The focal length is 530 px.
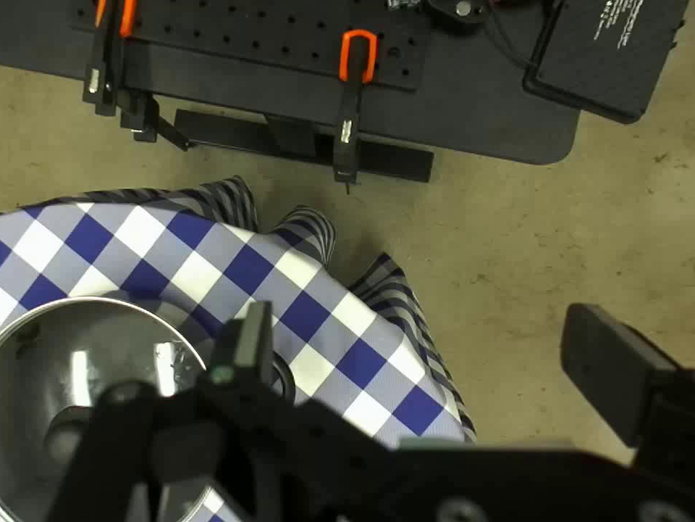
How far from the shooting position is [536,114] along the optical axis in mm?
468

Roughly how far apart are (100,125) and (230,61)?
993 mm

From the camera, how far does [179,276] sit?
1.911ft

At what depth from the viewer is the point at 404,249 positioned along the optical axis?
131.7cm

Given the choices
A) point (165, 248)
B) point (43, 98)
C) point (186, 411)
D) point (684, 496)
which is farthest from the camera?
point (43, 98)

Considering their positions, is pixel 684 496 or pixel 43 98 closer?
pixel 684 496

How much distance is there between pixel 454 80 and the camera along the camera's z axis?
1.533ft

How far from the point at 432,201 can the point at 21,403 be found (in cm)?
98.9

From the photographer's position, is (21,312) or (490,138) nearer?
(490,138)

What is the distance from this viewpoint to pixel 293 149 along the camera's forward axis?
115.5 cm

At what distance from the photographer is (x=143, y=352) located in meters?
0.59

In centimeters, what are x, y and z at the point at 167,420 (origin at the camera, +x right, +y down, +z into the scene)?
(-3.6, 3.2, 10.5)

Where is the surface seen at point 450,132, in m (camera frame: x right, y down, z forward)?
(0.089, -0.112, 0.469)

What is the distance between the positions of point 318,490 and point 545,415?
139.4cm

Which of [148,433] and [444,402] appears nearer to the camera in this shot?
[148,433]

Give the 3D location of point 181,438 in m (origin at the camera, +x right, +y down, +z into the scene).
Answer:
(-0.034, 0.036, 0.107)

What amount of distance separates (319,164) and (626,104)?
851 mm

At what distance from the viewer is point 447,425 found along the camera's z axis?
59.2 cm

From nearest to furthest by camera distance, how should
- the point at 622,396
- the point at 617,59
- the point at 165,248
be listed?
the point at 622,396
the point at 617,59
the point at 165,248

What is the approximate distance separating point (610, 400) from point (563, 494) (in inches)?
2.42

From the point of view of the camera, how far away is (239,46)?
467 millimetres

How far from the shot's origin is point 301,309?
23.03 inches

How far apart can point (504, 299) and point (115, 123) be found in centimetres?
106.4
